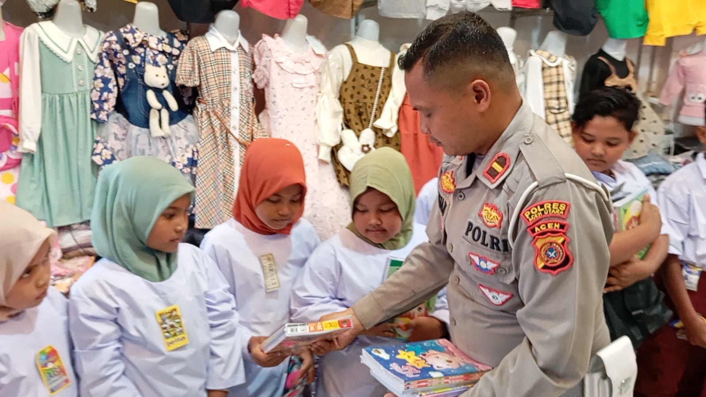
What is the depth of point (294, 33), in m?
2.83
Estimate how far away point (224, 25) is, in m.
2.67
